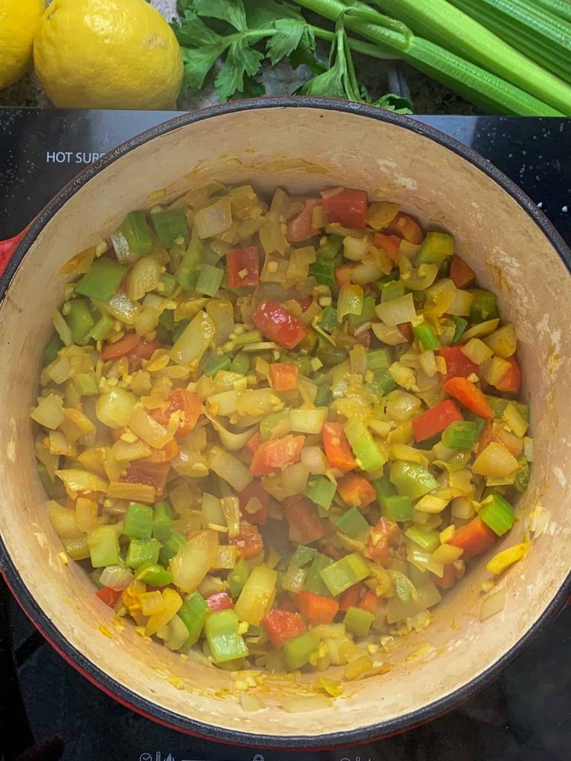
What's the as-the-crow-flies distance from the green celery leaf @ (236, 68) to the diced red bell pepper @ (276, 454)?
1. 9.1 cm
2. 17.7 cm
3. 2.4 cm
4. 4.6 cm
=> 2
Range to the green celery leaf @ (236, 68)?
1. 26.4 cm
2. 47.4 cm
=> 2
what is distance of the point at (207, 427) to the camera
1. 33.0 cm
2. 64.8 cm
3. 46.2 cm
4. 23.5 cm
=> 3
The point at (435, 497) to the point at (207, 427), how far?
1. 10.5 cm
2. 52.8 cm
3. 17.9 cm
4. 30.8 cm
=> 1
